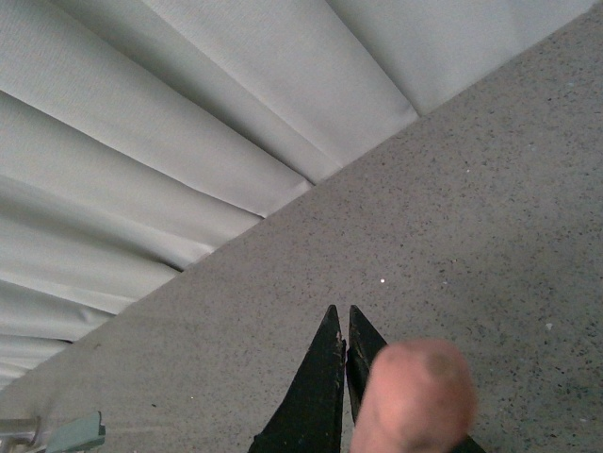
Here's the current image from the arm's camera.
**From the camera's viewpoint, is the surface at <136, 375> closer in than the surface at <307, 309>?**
No.

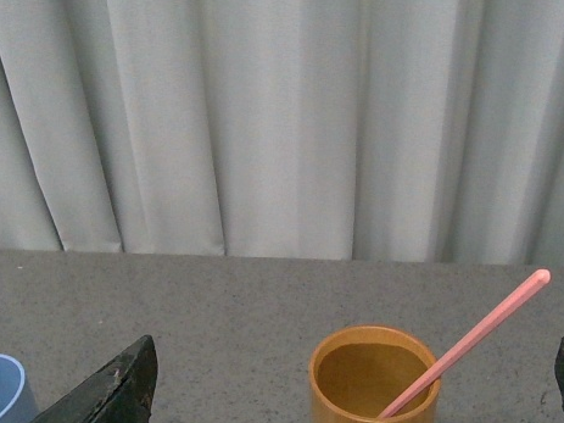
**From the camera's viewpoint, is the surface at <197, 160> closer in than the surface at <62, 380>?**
No.

